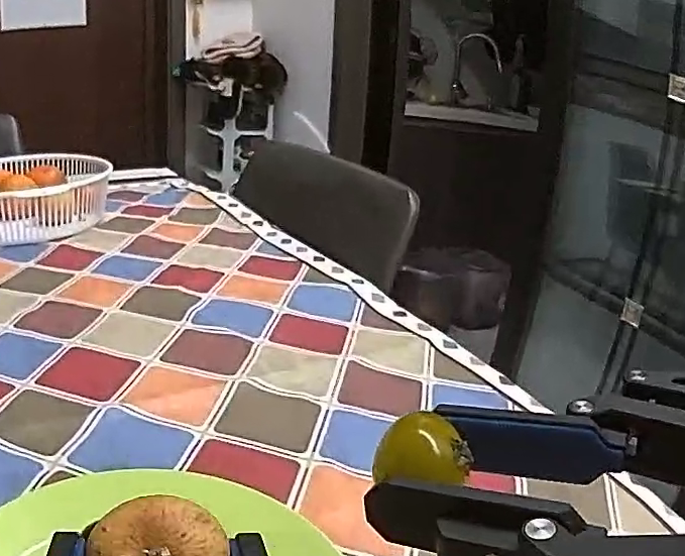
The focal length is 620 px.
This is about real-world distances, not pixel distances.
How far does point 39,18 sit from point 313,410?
7.072 ft

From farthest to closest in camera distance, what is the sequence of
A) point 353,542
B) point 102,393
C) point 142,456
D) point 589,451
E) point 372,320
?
point 372,320, point 102,393, point 142,456, point 353,542, point 589,451

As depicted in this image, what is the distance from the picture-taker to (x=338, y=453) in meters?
0.41

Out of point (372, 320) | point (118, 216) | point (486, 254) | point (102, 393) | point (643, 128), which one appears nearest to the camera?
point (102, 393)

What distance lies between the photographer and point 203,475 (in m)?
0.34

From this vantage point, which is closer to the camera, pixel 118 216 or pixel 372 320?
pixel 372 320

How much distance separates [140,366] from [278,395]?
0.376 ft

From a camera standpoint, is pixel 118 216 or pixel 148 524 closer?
pixel 148 524

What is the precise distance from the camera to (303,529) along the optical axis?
0.31 meters

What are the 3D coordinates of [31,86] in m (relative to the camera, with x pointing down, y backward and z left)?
(-0.774, -2.066, 1.108)

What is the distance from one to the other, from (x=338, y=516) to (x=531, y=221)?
129.1 centimetres

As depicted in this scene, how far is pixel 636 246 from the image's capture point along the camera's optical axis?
1.29 m

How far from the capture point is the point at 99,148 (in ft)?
7.58

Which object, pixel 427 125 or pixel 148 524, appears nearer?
pixel 148 524

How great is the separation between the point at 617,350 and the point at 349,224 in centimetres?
90.4

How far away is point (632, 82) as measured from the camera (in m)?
1.23

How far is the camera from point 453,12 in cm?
276.9

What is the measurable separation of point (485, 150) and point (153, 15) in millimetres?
1393

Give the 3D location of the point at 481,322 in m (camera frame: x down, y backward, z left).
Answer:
(0.158, -2.454, -0.564)

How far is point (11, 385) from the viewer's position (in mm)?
420

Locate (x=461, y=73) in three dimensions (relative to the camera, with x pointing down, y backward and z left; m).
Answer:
(-0.994, -2.895, -0.623)

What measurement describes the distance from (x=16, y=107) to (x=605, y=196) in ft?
6.51

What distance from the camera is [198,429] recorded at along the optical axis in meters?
0.41
